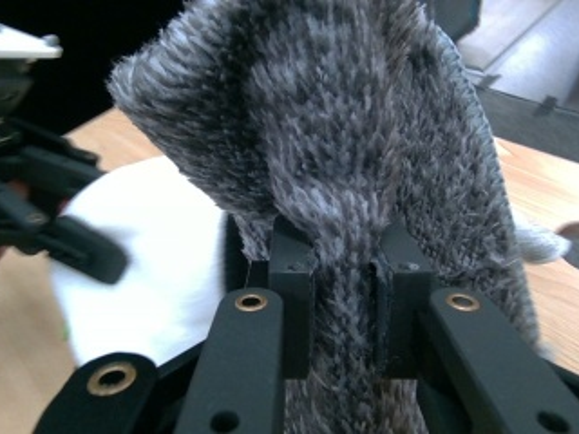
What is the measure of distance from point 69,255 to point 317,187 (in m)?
0.15

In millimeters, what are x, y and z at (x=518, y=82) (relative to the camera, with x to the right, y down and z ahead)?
(893, -526, 1498)

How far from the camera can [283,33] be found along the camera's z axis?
3.06 inches

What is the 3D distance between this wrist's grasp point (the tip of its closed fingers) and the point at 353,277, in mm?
29

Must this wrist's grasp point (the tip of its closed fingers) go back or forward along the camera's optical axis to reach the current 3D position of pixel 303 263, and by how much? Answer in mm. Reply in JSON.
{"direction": "back", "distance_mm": 33}

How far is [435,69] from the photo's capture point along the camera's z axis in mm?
93

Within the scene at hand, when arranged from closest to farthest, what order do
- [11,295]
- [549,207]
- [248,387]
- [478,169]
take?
[248,387]
[478,169]
[549,207]
[11,295]

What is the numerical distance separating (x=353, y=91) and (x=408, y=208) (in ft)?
0.13

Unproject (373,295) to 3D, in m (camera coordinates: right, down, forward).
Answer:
(0.018, 0.017, 0.084)

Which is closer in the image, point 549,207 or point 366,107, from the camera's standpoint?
point 366,107

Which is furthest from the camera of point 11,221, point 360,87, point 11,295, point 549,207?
point 11,295

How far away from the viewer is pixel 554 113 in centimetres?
134.6

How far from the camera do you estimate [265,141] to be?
0.09 metres

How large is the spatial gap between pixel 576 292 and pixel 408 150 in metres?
0.23

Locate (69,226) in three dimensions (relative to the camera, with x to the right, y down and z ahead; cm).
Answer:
(-10.3, 0.5, 18.7)

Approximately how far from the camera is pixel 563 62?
1.52m

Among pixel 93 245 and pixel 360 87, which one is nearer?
pixel 360 87

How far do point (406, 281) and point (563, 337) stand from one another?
8.97 inches

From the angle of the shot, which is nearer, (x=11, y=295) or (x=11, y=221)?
(x=11, y=221)

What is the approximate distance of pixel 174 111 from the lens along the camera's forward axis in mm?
84

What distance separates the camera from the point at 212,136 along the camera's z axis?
88 mm

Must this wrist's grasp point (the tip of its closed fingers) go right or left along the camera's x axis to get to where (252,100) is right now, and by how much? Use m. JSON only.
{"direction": "left", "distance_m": 0.020}

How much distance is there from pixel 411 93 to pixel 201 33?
5.0 cm

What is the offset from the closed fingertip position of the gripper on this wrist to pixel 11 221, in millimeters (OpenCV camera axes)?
(-135, -6, 64)

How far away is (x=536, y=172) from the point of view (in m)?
0.33

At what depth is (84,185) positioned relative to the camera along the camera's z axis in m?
0.23

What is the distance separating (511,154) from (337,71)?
337 mm
